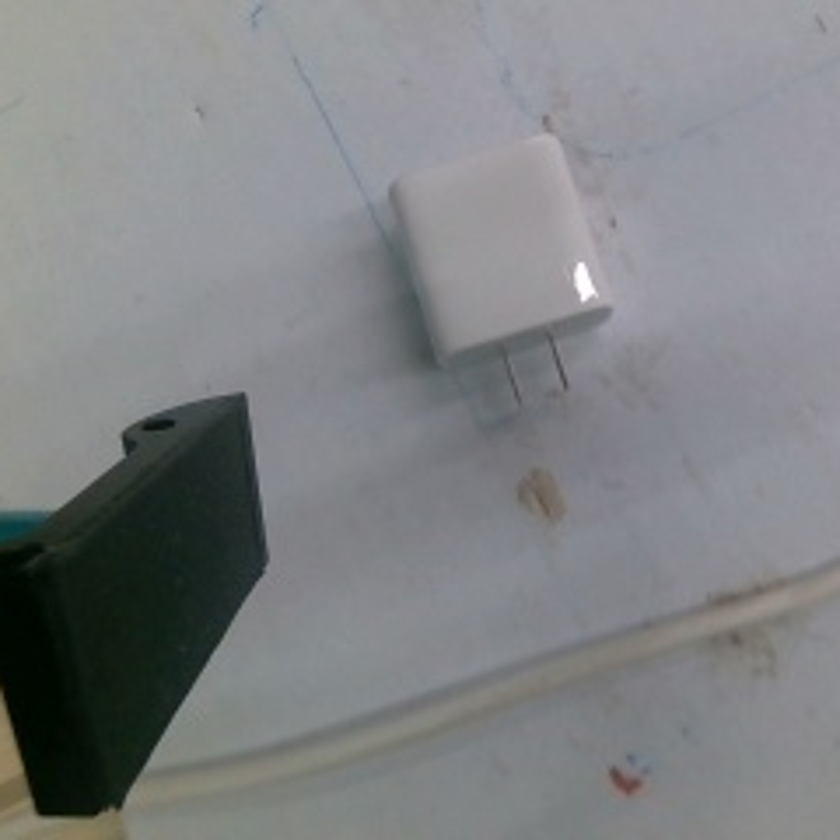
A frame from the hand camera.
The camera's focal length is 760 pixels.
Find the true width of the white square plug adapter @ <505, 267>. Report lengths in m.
0.046 meters

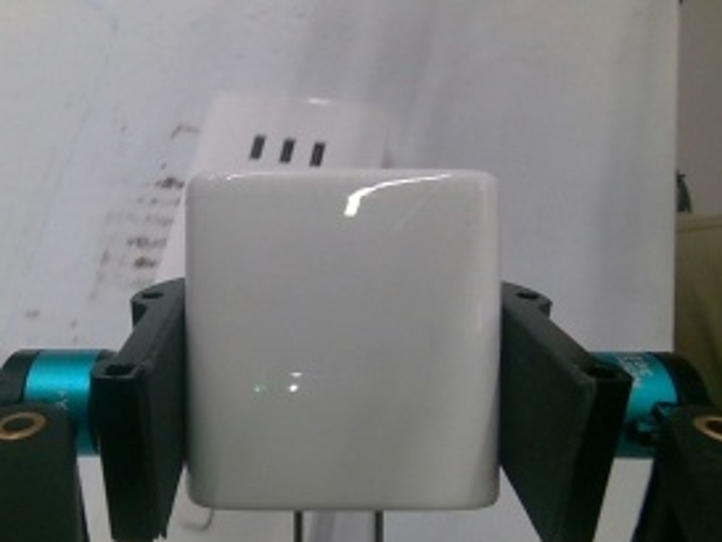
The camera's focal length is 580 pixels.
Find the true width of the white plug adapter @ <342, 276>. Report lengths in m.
0.049 meters

